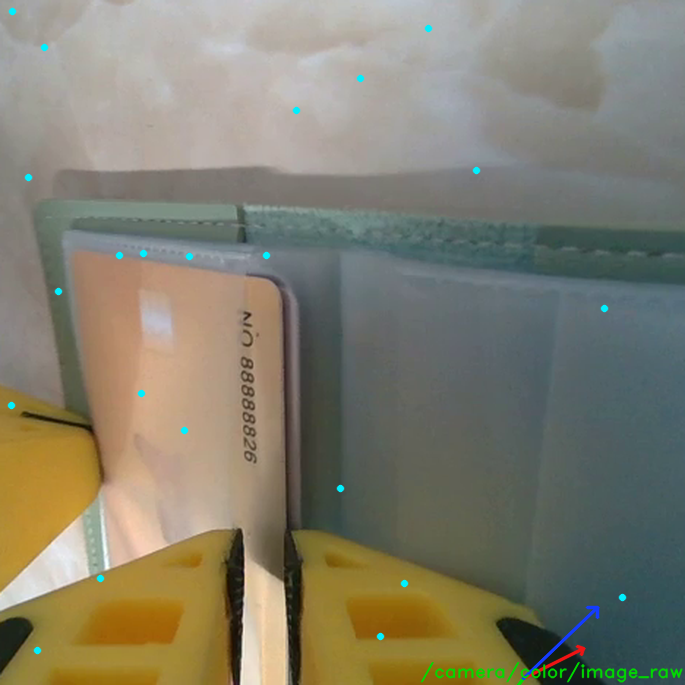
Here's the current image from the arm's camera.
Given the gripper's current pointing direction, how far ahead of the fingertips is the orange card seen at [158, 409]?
Approximately 2.1 centimeters.
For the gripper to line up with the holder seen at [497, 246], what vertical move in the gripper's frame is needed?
Shift 5.3 centimeters up to line up.
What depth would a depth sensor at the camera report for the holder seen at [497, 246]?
6.8 centimeters from the camera.
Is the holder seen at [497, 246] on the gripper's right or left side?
Right, that's it.
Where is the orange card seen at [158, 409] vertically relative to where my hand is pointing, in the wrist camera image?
That's 1.5 centimeters up, gripper frame.
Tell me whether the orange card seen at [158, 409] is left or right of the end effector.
From what I can see, left.
